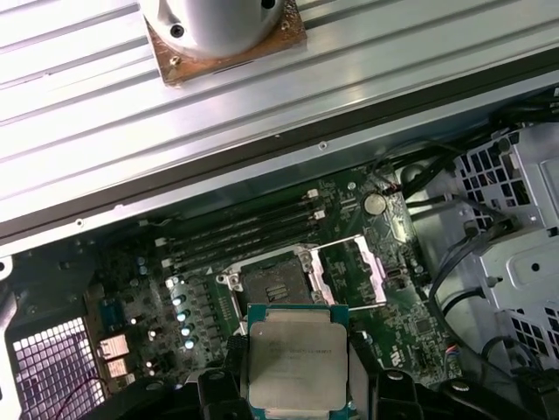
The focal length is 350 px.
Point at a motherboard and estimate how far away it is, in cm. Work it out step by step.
Location: (330, 240)
Edge pixels: (100, 348), (424, 268)
Span in the image = sqrt((424 - 100)^2 + (348 - 268)^2) = 334 px
Physical span: about 30.1 cm
Distance = focal length * physical span / span in the image = 350 * 30.1 / 334 = 31.5 cm
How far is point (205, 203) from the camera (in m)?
0.313
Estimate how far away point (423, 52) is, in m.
0.362
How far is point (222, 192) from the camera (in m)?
0.263
